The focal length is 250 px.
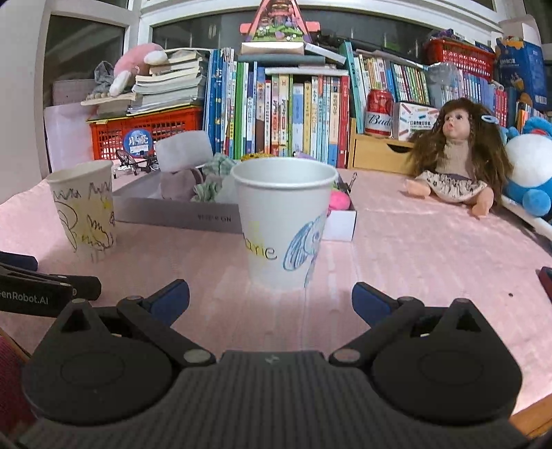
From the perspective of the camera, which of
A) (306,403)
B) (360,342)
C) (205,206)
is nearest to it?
(306,403)

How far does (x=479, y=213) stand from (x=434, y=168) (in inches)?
5.60

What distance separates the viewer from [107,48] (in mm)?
596

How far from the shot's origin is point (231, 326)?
0.157 m

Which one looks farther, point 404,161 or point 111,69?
point 111,69

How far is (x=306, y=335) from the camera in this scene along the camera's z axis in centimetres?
15.2

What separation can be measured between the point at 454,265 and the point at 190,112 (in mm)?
597

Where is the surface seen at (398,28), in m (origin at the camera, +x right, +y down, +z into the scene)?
(0.430, -0.652, 0.616)

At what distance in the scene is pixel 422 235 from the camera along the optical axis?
11.13 inches

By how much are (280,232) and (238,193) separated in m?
0.037

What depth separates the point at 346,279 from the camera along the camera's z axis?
0.207 m

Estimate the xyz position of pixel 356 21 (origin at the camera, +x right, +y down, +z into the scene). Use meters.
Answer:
(0.277, -0.656, 0.633)

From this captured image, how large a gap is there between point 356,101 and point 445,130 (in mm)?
234

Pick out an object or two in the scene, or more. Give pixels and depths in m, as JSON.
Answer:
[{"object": "doll", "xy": [452, 162], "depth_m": 0.398}, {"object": "beer can", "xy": [380, 112], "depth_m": 0.516}, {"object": "blue drawing", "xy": [300, 250], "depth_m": 0.174}]

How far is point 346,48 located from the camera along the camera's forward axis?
512 mm

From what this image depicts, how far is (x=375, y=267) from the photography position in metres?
0.224

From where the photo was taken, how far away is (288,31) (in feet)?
1.822

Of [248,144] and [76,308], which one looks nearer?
[76,308]
